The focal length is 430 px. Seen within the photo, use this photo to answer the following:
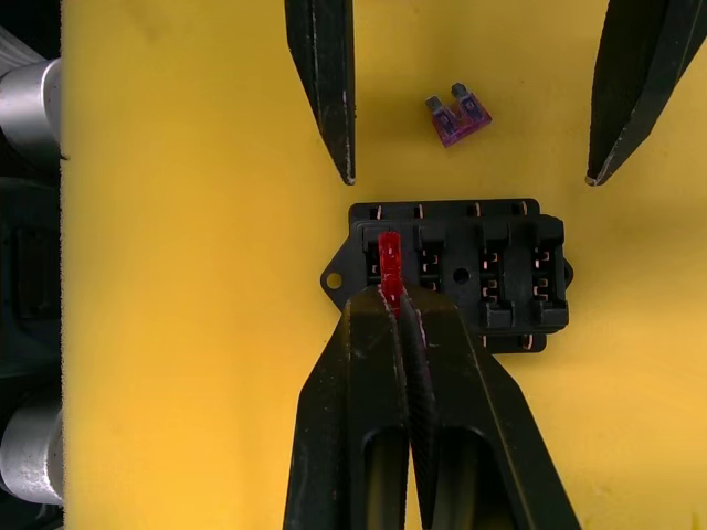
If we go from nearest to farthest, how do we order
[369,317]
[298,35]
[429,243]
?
[369,317] < [298,35] < [429,243]

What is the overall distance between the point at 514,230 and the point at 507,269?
1.3cm

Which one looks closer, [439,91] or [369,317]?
[369,317]

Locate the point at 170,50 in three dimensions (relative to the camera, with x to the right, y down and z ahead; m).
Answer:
(-0.068, -0.078, 0.156)

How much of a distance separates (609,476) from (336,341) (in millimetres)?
125

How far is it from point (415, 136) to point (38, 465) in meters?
0.28

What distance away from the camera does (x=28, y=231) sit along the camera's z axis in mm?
260

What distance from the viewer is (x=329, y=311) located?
0.15m

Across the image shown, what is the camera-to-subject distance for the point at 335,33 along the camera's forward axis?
0.317 feet

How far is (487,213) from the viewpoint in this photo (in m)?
0.14

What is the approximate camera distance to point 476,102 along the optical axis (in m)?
0.15

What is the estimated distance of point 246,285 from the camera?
0.15 m

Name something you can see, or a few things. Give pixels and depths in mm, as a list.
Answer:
- red fuse (388, 256): 106 mm

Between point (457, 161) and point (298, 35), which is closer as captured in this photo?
point (298, 35)

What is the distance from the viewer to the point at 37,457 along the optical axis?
0.24 meters

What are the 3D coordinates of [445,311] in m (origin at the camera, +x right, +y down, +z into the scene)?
(0.016, 0.009, 0.078)

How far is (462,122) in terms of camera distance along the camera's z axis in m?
0.15
